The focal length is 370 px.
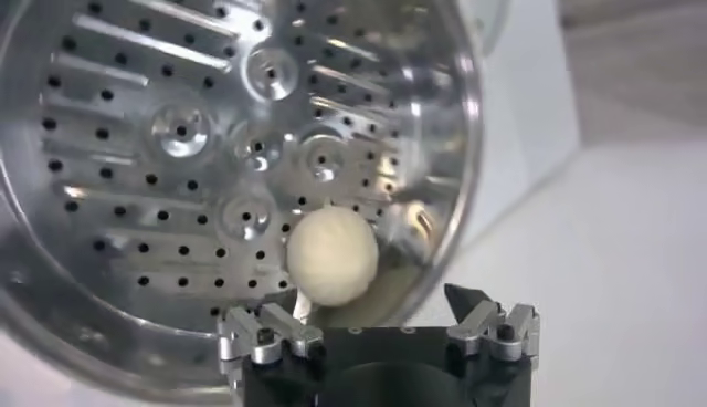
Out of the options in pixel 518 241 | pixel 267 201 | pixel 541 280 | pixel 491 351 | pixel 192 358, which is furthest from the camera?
pixel 518 241

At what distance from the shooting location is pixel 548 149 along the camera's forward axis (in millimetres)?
638

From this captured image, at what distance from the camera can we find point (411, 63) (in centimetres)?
29.0

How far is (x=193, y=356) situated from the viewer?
239 mm

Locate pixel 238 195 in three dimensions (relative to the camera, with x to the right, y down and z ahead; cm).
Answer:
(-8.5, -1.1, 26.1)

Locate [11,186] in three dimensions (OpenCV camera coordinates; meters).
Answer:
(-0.192, -0.013, 0.200)

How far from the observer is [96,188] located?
0.22m

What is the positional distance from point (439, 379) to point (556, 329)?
1.193ft

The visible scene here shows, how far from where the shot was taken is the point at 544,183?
2.124 ft

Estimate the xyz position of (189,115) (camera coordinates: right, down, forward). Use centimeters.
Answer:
(-10.9, -6.2, 23.7)

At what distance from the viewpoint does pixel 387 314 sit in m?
0.26

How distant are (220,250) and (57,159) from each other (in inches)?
4.36

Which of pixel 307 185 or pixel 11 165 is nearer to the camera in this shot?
pixel 11 165

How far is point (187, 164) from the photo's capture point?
0.794ft

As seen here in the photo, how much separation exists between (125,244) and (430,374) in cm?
20.5

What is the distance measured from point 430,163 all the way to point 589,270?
0.31 meters

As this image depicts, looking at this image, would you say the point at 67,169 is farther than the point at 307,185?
No

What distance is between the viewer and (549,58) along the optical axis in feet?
1.96

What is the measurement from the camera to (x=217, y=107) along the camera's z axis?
0.24 m

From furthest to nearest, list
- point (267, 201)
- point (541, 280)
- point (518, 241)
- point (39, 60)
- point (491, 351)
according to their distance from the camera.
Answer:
point (518, 241) > point (541, 280) > point (267, 201) > point (39, 60) > point (491, 351)

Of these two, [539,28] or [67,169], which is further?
[539,28]

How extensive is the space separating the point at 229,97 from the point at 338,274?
143mm

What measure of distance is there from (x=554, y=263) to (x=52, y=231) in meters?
0.54
